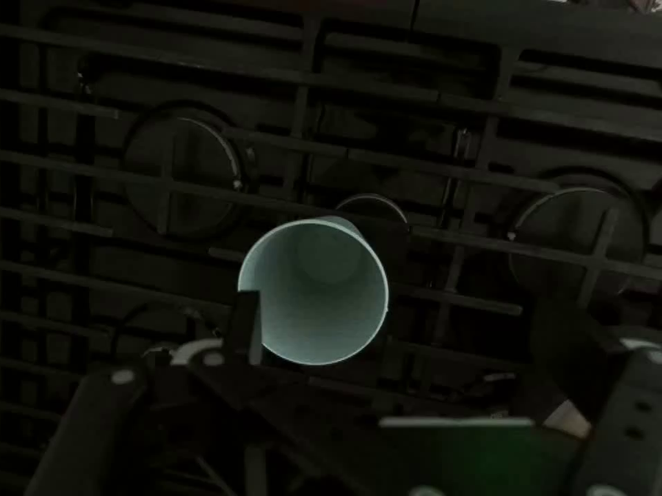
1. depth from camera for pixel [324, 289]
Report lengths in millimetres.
Looks like 412 millimetres.
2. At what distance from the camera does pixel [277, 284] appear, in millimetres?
It's roughly 357 millimetres from the lens.
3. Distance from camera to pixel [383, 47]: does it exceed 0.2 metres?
Yes
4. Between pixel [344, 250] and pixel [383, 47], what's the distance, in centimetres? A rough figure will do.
~16 centimetres
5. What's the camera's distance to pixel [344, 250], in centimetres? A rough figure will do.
I'd estimate 42 centimetres.
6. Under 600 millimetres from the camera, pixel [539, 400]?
Yes
